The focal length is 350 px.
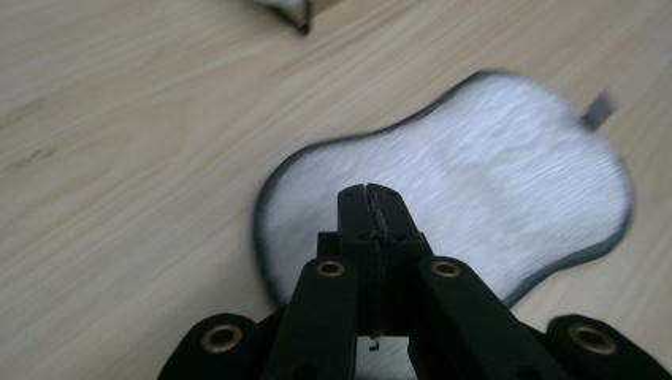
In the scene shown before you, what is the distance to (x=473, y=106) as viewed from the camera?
17.9 cm

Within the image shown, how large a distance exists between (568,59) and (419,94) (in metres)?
0.104

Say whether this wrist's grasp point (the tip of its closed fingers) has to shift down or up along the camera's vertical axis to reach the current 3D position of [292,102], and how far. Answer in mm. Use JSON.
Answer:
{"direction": "up", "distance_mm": 51}

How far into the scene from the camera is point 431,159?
0.163m

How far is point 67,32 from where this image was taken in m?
0.171

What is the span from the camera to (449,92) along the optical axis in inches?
7.20

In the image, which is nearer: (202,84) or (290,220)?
(290,220)

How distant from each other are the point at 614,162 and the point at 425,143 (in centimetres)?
10.1

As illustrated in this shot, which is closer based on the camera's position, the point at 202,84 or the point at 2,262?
the point at 2,262

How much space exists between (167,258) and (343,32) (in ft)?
0.484

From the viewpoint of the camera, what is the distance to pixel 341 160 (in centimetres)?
15.8

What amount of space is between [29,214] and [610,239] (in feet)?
0.809

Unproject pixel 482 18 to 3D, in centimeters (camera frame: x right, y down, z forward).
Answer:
(9.1, -10.7, 21.2)

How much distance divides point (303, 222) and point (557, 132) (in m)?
0.142

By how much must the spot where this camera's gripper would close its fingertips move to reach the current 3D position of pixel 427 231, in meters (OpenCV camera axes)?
(0.030, 0.011, 0.035)

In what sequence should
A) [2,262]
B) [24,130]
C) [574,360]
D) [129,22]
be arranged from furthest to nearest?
1. [129,22]
2. [24,130]
3. [2,262]
4. [574,360]

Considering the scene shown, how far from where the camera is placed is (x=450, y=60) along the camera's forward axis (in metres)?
0.193

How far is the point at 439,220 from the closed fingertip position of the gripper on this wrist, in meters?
0.052

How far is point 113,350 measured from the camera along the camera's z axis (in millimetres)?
117

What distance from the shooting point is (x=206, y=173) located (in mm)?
148

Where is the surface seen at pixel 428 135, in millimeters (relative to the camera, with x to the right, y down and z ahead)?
(45, -27, 168)

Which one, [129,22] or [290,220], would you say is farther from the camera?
[129,22]

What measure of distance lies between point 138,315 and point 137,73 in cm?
11.3

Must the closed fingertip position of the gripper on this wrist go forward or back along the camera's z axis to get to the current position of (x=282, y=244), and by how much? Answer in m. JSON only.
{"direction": "forward", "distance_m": 0.026}

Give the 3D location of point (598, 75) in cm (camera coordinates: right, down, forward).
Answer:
(15.6, -6.8, 20.3)

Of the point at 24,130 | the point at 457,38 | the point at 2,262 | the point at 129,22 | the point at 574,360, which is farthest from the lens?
the point at 457,38

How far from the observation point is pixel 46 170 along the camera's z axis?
14.1 cm
